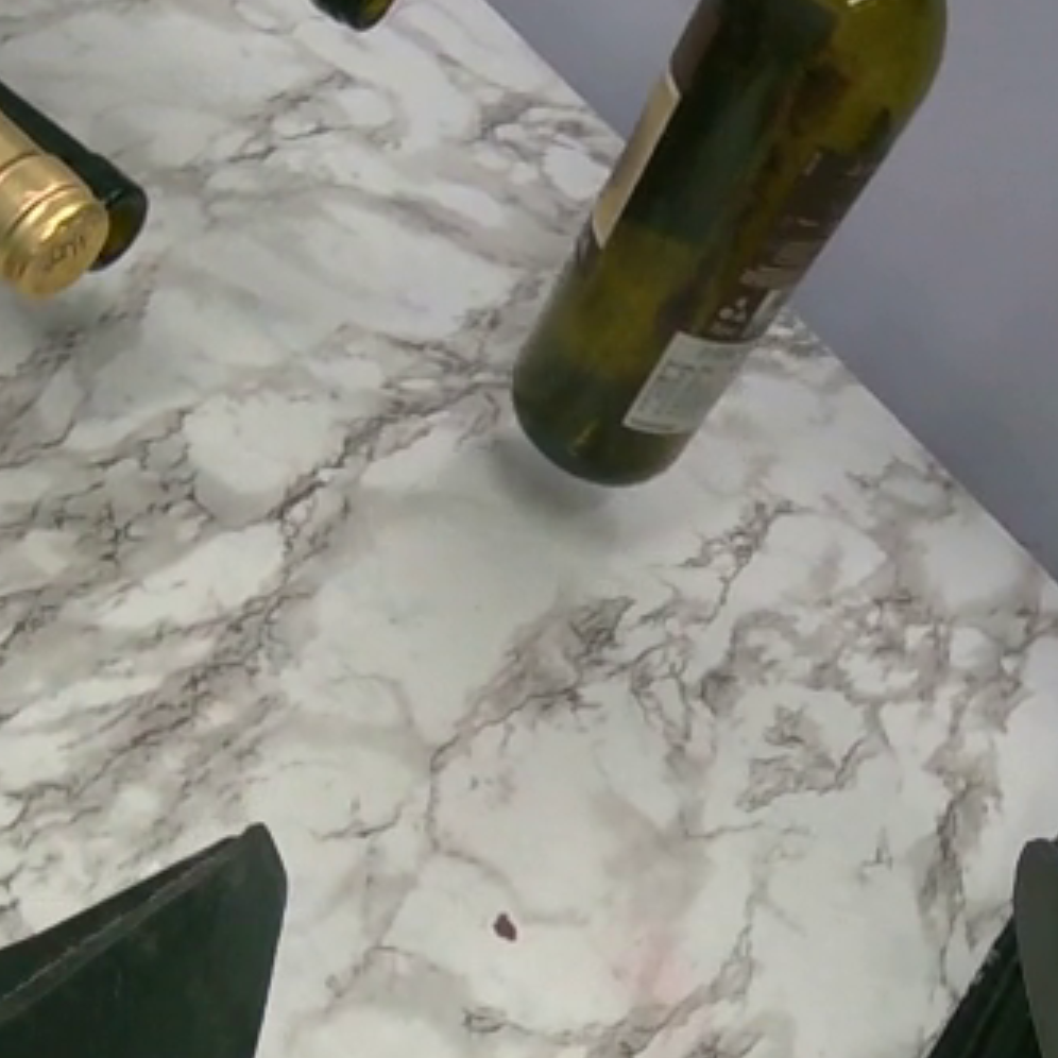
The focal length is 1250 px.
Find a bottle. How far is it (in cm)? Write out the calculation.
Pixel: (801, 71)
Endpoints: (636, 135), (826, 240)
Apparent size = √((826 - 636)² + (240 - 135)²) = 217 px
Real size ≈ 6.9 cm
Distance from the camera = focal length · real size / apparent size = 1250 · 6.9 / 217 = 39.7 cm
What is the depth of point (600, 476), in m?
0.479
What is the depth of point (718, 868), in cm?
46.1
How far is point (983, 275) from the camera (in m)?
0.730
